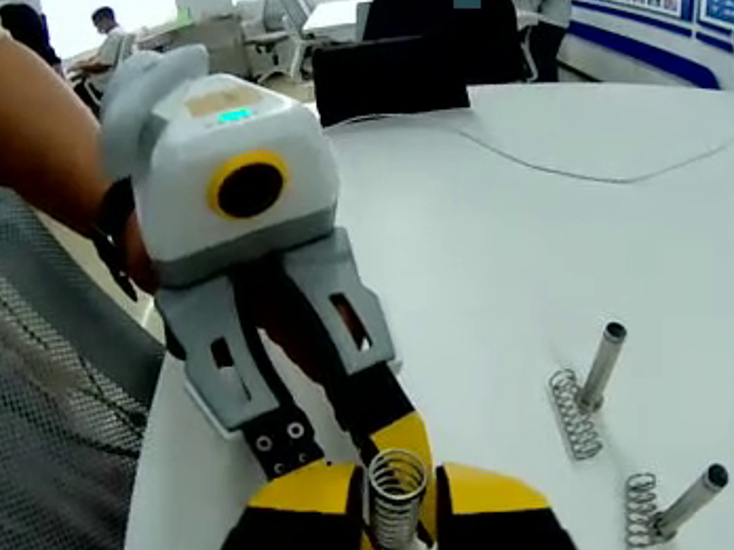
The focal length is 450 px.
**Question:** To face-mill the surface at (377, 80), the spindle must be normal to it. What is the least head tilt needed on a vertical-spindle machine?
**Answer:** 82 deg

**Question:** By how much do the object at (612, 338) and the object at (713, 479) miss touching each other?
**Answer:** 0.074 meters

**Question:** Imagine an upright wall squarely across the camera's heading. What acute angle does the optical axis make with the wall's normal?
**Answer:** 38 deg

